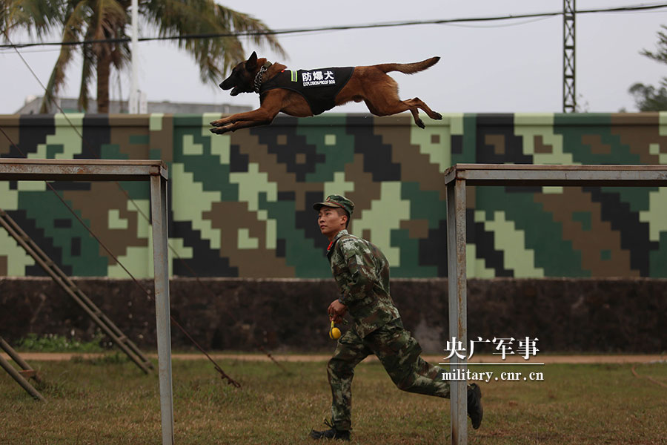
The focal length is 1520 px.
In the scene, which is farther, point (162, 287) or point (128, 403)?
point (128, 403)

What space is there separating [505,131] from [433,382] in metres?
14.6

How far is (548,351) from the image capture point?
27.2 m

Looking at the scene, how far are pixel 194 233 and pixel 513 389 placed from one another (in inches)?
351

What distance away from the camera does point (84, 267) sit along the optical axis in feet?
91.9

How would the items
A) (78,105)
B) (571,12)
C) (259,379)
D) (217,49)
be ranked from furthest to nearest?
(78,105) → (217,49) → (259,379) → (571,12)

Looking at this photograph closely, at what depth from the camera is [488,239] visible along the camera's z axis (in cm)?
2786

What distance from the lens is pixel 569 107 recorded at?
36.3 m

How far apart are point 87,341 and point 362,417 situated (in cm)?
1205

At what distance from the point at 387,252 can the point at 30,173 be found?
16.8m

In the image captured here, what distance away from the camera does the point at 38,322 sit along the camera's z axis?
2742 cm

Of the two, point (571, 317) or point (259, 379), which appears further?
point (571, 317)

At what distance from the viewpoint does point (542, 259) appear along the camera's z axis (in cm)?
2777

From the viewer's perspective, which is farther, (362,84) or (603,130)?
(603,130)

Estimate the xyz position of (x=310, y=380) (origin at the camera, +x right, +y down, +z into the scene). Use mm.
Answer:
(-320, 2239, 21578)

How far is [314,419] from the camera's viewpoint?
53.1ft

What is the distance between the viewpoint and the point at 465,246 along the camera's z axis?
11664 mm

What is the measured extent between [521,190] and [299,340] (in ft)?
16.0

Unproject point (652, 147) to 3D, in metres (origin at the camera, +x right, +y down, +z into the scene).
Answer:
(5.68, -1.33, 27.16)

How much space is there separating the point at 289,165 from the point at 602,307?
6.25 meters

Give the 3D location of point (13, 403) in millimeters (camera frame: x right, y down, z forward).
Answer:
(-3545, 2001, 16906)

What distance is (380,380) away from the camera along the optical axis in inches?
869

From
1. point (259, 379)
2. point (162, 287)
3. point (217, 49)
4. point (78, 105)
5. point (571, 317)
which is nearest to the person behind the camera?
point (162, 287)
